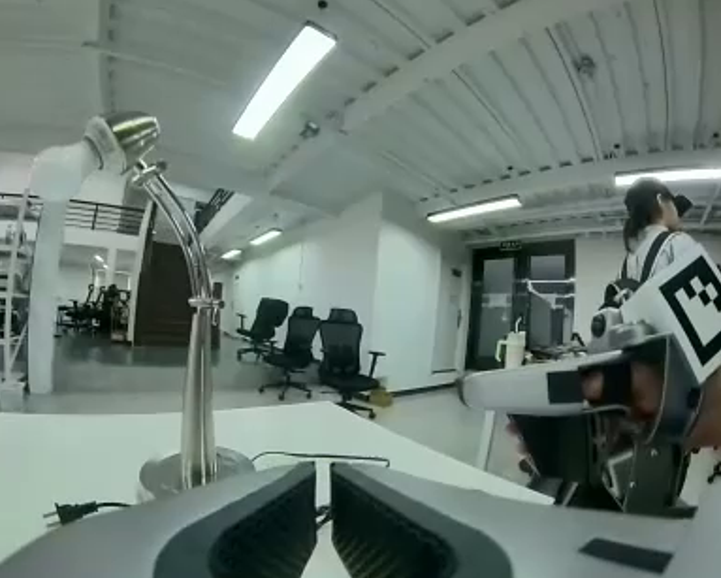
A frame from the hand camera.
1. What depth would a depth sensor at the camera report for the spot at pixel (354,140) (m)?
approximately 2.79 m
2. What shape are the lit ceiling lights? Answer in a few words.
Long and rectangular
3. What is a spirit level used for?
A spirit level is used to check whether a surface is perfectly horizontal or vertical.
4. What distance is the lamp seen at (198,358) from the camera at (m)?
approximately 0.29 m
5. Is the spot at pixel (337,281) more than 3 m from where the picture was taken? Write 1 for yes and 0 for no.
1
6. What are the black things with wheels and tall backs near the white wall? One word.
Chairs
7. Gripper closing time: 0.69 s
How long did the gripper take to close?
The gripper took 0.69 s to close.
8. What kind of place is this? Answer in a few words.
An indoor office or workshop
